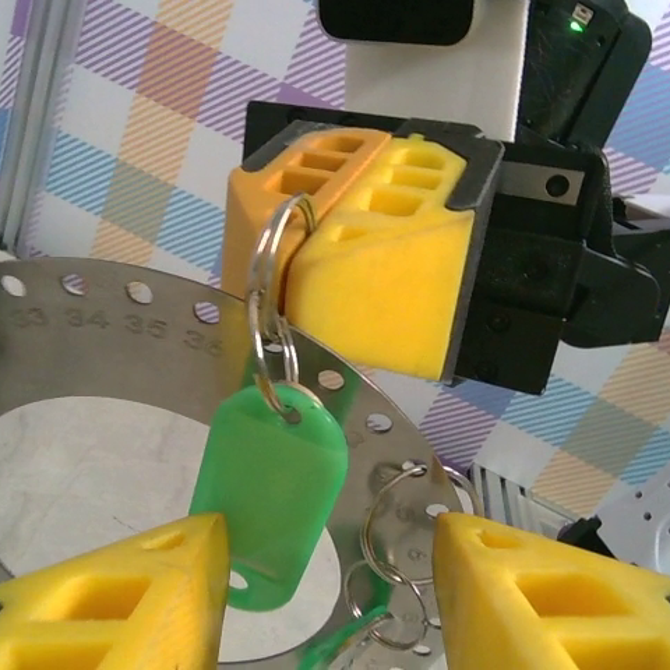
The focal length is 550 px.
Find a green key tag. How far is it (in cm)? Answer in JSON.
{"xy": [272, 473], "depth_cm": 8.9}
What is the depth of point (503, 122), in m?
0.15
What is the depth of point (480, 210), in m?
0.10
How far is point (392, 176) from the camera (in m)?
0.11
